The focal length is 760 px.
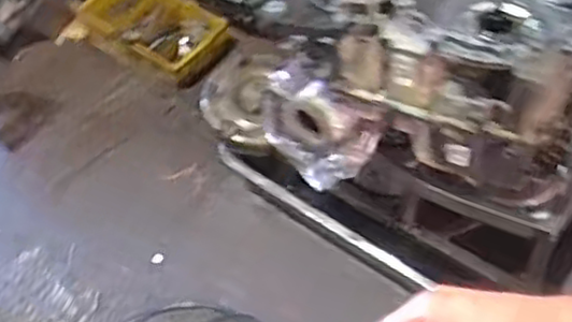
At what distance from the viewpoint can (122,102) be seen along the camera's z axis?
2031mm

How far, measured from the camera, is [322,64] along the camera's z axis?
3.938 feet

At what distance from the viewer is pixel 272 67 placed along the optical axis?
165.4 cm

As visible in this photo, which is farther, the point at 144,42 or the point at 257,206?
the point at 144,42

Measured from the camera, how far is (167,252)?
1.64 m

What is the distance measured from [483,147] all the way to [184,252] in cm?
73.8

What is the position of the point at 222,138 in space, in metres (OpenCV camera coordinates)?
(-0.130, -0.045, 1.604)

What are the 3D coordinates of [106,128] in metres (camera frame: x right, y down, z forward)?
(-0.468, -0.085, 2.079)

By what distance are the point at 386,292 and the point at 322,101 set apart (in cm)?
52.3

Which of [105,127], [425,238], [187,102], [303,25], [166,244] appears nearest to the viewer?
[303,25]

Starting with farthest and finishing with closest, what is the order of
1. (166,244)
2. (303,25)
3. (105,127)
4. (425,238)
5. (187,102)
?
(105,127), (187,102), (166,244), (425,238), (303,25)

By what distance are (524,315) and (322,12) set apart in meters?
0.70

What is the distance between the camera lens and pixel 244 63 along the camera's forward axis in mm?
1682

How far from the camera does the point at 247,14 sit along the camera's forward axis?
74.35 inches

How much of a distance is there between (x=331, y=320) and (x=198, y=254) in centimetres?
31.3

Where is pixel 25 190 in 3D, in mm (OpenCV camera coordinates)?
(-575, 67, 1766)

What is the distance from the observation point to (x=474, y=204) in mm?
1293

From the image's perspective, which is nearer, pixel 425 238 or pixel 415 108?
pixel 415 108

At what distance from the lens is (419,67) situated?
1.09 meters

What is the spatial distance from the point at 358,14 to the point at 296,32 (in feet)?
0.31

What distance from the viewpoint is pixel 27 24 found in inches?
76.30

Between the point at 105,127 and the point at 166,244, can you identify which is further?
the point at 105,127

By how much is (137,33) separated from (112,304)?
2.240 feet
